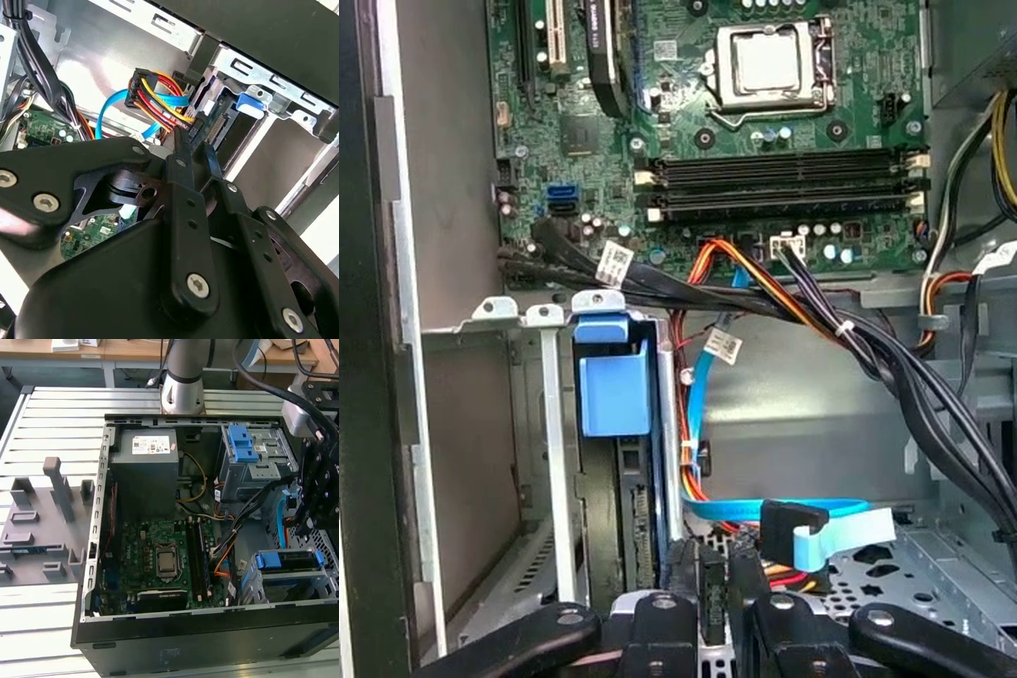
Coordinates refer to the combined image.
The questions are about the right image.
Find the real distance, not the image one, between the point at (794, 618) and the point at (938, 194). Report lengths in centimeters. Digits only.
28.8

How far off is the point at (794, 618) from whoever took this picture? Report lengths in centimeters. Digits only.
10.7

Nearer to camera: the point at (787, 530), or the point at (530, 93)?
point at (787, 530)

Which is further off, the blue ribbon @ (844, 535) or the point at (1000, 605)?
point at (1000, 605)

Determine whether the point at (553, 554) or the point at (938, 194) is closer to the camera.
point at (553, 554)

